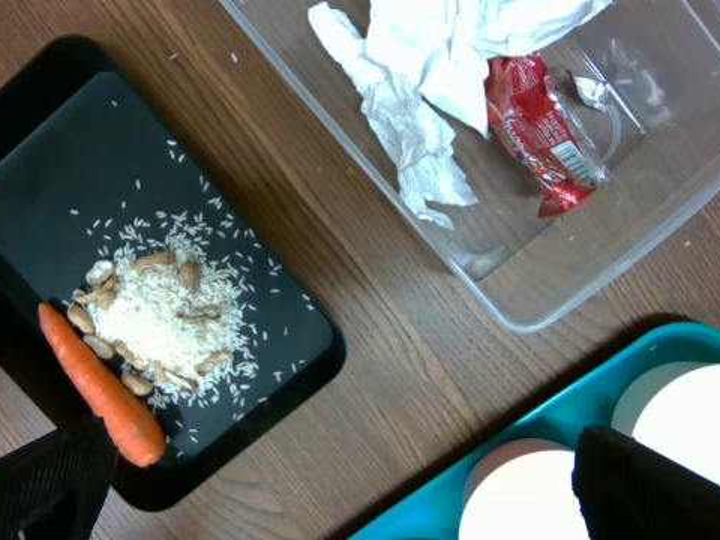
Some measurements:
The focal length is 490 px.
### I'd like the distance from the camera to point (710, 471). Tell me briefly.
Roughly 31.4 cm.

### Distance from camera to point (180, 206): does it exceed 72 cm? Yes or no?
No.

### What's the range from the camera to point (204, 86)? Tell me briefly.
It's about 32.6 cm away.

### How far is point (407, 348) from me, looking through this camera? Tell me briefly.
About 35.0 cm from the camera.

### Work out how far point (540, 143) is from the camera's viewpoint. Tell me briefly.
The camera is 31.1 cm from point (540, 143).

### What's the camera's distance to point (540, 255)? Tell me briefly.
The camera is 34.5 cm from point (540, 255).

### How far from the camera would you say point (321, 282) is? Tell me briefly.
The depth is 34.3 cm.

